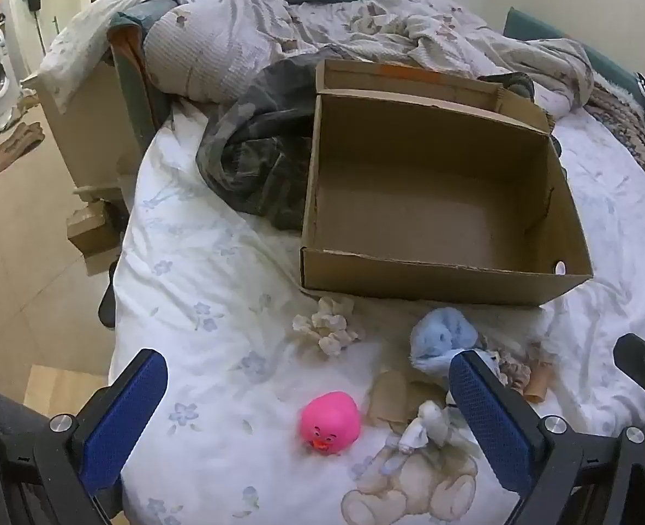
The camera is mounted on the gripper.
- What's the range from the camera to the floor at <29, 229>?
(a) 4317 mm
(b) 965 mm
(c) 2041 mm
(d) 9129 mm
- b
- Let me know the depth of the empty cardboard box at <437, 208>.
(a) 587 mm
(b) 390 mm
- b
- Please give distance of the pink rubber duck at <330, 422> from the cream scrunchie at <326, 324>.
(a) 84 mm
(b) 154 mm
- a
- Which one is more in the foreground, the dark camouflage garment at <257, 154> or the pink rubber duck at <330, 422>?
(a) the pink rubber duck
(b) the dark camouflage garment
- a
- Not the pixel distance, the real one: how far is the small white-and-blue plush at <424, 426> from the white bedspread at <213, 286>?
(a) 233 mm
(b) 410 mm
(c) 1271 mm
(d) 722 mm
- a
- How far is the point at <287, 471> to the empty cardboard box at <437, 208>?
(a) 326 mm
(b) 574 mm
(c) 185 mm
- a
